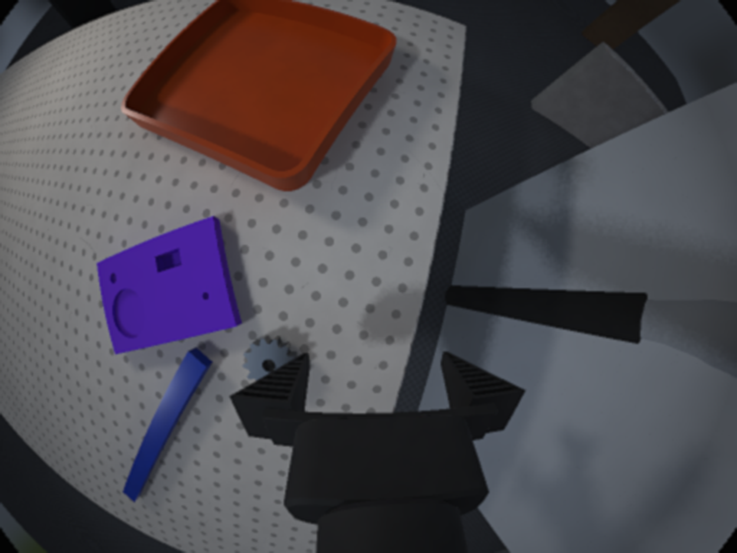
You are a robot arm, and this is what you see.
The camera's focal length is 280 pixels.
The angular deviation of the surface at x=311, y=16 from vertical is 2°.
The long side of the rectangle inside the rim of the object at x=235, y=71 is 19.5 cm.
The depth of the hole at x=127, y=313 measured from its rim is 0.4 cm.
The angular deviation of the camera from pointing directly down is 8°.
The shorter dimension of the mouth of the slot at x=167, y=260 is 1.3 cm.
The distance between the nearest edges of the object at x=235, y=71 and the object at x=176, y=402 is 13.5 cm.
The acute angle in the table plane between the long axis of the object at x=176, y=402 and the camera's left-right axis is 53°.
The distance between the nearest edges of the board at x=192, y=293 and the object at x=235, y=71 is 3.9 cm.
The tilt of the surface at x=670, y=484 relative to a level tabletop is 90°.
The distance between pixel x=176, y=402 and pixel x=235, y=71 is 28.3 cm.
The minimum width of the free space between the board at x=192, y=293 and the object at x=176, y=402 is 0.9 cm.
